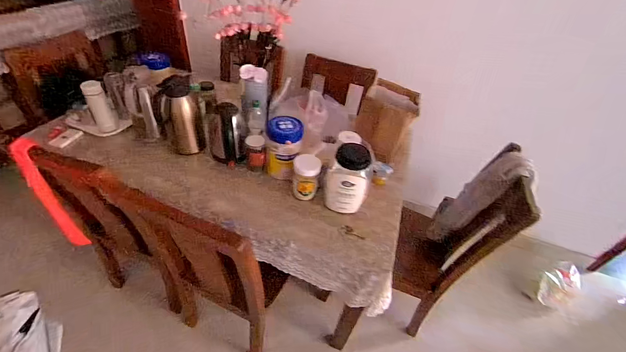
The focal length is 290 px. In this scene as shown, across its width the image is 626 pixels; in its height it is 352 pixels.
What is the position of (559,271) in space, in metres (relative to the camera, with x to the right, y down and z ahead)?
(1.405, 0.545, 1.693)

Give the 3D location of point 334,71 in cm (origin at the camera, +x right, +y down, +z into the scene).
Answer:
(9.5, -48.1, 134.2)

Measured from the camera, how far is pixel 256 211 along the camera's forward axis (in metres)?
1.01

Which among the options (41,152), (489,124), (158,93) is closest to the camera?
(41,152)

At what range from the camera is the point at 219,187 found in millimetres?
1071

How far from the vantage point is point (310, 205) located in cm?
100.4

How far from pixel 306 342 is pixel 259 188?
82.4 cm

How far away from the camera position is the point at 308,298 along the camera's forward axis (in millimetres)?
1459

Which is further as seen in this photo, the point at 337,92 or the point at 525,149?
the point at 337,92

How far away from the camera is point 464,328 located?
62.64 inches

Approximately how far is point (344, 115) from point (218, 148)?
1.855 ft

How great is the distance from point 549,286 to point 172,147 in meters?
2.14

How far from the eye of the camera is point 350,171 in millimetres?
921

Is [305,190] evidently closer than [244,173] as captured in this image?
Yes

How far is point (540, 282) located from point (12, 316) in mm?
2189

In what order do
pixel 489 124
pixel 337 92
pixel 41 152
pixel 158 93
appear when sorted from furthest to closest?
1. pixel 337 92
2. pixel 489 124
3. pixel 158 93
4. pixel 41 152

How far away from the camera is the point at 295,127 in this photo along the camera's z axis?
101.0 centimetres

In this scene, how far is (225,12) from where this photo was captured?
106.5 centimetres

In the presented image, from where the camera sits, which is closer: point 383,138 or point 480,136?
point 383,138

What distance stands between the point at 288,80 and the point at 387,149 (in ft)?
1.55

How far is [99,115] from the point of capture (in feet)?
3.77

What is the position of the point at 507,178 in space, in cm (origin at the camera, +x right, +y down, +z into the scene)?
(63.0, 0.8, 96.2)

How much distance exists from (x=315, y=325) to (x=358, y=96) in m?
1.10
